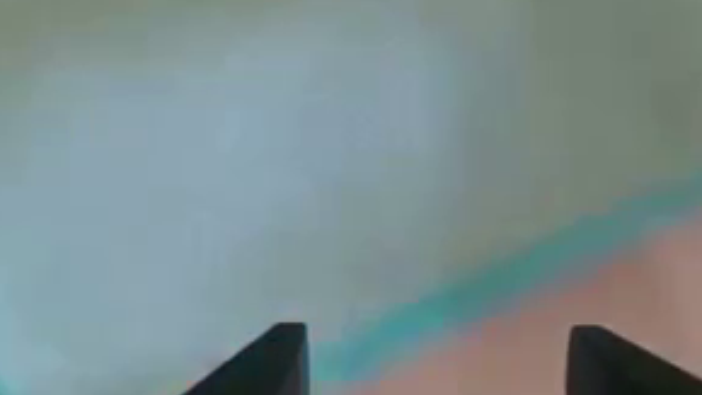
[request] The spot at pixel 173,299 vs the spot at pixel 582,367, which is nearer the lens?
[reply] spot at pixel 582,367
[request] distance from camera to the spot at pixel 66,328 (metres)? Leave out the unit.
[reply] 0.198
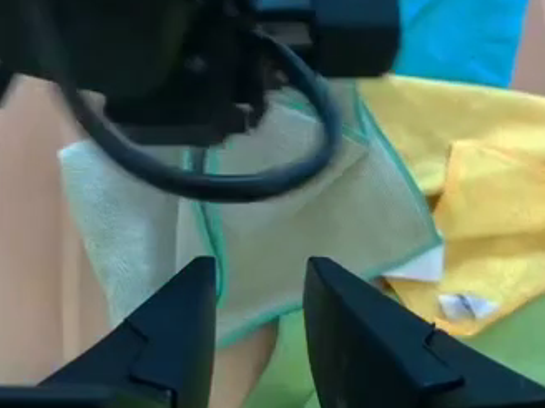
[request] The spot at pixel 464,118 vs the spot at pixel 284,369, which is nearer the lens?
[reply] spot at pixel 284,369
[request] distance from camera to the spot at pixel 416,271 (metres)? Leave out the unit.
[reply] 0.368
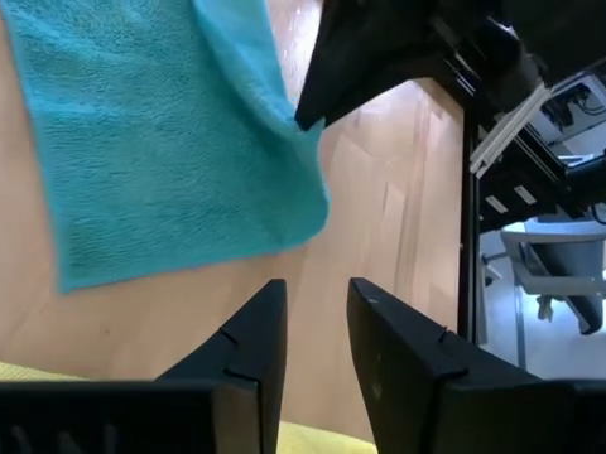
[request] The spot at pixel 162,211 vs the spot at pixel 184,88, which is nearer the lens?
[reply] spot at pixel 162,211
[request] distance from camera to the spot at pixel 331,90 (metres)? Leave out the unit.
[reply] 0.217
